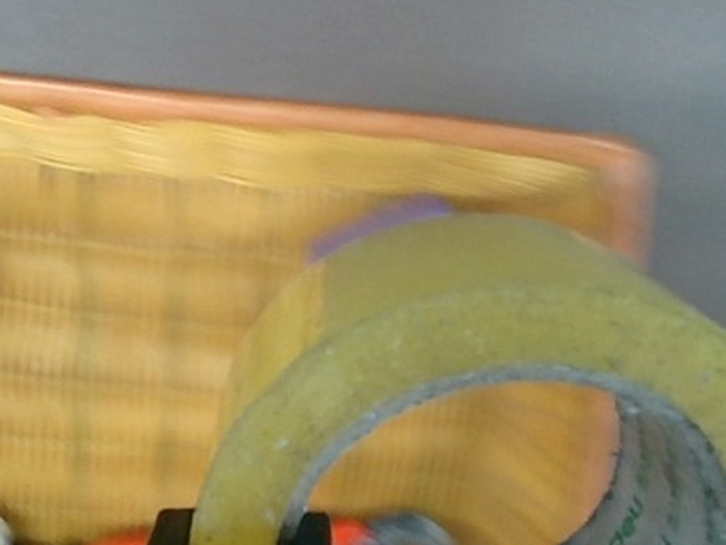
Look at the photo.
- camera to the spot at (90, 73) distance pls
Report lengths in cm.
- 36.2 cm
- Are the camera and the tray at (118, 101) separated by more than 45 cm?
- no
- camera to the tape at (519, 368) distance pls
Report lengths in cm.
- 13.2 cm
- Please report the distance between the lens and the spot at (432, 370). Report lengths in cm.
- 13.2 cm
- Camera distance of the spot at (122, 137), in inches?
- 13.1 in
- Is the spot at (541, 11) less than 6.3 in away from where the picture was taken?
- no
